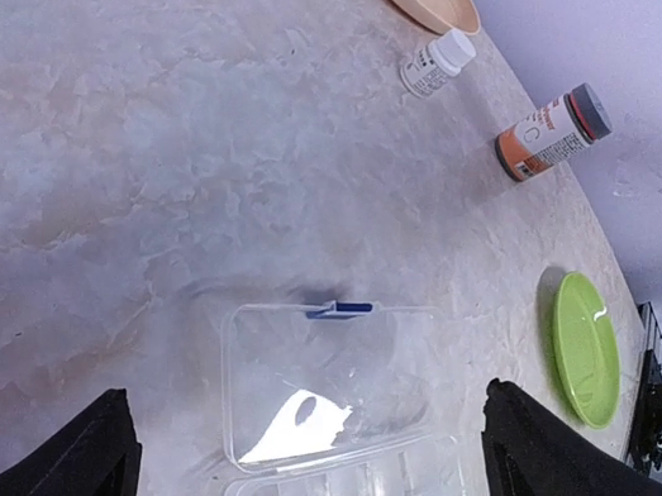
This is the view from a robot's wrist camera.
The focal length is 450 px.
<question>Is the small white bottle at [438, 62] closer to the image's right edge than to its left edge?</question>
<answer>Yes.</answer>
<question>If the photo is flipped horizontally, on which side of the lid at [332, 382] would the grey cap at [596, 119] appear: left or right?</question>
<answer>Left.</answer>
<question>If this image were shown on a transparent display and viewed from its front, is the grey cap at [596, 119] to the right or left of the lid?</question>
<answer>Right.</answer>
<question>Scanning this image right to left, as in Arabic, would you reach the small white bottle at [438, 62] before or after the centre?</question>
<answer>Before.</answer>
<question>Would a stick that only spans the distance from the camera to the grey cap at [596, 119] be long enough to touch the lid from the camera?</question>
<answer>Yes.</answer>
